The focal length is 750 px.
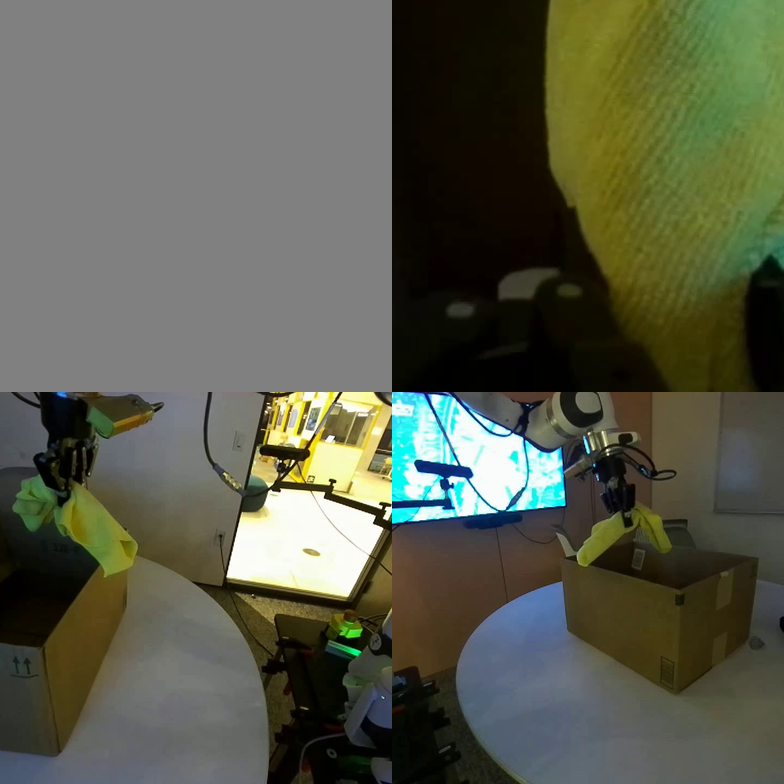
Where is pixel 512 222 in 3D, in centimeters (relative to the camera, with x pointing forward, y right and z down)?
(57.3, -5.8, 2.0)

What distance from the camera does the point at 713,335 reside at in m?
0.14

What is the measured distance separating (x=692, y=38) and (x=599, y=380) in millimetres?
66

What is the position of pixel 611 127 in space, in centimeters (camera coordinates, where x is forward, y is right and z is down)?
(13.9, 0.4, -1.3)

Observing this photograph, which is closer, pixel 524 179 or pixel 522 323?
pixel 522 323

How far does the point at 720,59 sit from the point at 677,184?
0.02 meters

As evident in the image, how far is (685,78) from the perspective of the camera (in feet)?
0.44

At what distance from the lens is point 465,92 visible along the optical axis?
0.52 metres

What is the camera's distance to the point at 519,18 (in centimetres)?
48.7

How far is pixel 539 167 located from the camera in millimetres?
546

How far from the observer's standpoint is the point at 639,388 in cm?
9.7

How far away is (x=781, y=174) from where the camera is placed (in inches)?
5.67

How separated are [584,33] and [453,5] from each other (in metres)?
0.36

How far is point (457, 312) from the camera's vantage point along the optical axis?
0.12 meters

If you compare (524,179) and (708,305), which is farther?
(524,179)

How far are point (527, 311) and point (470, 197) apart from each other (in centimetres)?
44.3

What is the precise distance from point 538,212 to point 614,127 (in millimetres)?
431

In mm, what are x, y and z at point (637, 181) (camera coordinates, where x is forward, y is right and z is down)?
(138, 9, -3)

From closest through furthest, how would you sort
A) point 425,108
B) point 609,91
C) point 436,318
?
point 436,318
point 609,91
point 425,108

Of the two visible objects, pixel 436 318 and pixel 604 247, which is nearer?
pixel 436 318

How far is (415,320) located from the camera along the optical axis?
11.6 cm

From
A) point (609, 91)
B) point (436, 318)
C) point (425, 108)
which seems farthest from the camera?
point (425, 108)

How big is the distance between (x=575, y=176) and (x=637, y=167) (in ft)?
0.05
